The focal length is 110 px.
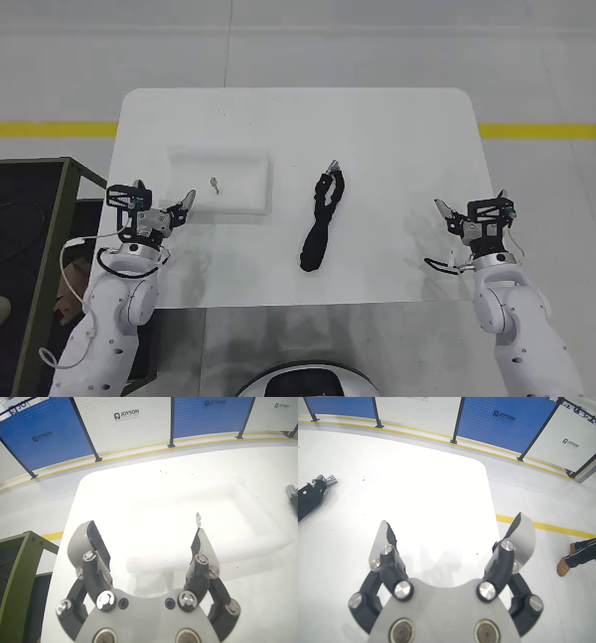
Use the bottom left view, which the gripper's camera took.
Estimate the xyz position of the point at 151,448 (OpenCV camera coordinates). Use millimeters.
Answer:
(100, -1445, 2096)

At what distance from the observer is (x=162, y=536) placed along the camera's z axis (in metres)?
0.204

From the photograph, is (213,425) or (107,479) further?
(213,425)

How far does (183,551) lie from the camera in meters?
0.176

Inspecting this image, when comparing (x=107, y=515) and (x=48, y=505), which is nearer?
(x=107, y=515)

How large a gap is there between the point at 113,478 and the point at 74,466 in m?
2.441

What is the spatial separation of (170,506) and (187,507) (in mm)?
36

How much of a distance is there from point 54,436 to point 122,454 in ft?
3.662

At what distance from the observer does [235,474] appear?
0.300 metres

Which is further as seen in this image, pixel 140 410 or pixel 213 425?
pixel 213 425

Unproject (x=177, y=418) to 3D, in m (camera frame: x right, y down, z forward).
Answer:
(0.499, -1.699, 1.696)

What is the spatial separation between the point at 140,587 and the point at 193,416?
2.495m

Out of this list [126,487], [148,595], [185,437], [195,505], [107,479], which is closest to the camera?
[148,595]

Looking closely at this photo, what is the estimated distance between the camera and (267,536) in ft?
0.607

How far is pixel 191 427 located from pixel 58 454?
94.38 inches

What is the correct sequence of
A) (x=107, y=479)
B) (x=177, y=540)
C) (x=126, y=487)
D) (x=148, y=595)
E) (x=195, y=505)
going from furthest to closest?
(x=107, y=479) > (x=126, y=487) > (x=195, y=505) > (x=177, y=540) > (x=148, y=595)

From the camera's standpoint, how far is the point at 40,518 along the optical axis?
1426mm

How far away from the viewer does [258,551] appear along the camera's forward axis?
181mm

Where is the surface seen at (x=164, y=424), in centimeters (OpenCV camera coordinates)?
(30.1, -165.3, 176.7)

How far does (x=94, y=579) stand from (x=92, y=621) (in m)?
0.025

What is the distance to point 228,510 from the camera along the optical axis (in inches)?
8.97

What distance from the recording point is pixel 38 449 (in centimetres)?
171.6

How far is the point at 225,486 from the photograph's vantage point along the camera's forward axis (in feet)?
0.910
